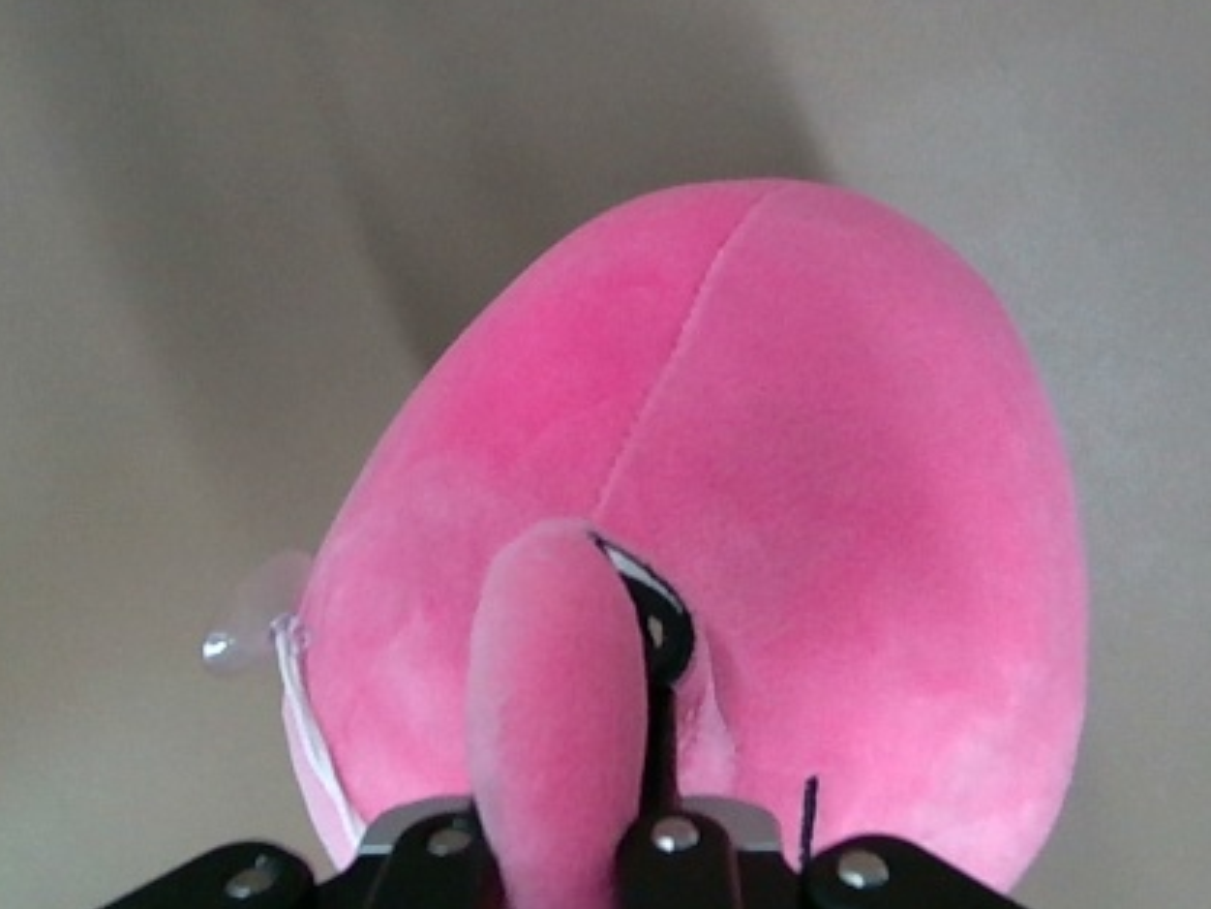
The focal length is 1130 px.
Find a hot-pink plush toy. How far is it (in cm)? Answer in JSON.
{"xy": [756, 384], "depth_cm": 19.2}
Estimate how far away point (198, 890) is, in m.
0.108
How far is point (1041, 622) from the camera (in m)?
0.193
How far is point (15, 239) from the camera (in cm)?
51.1
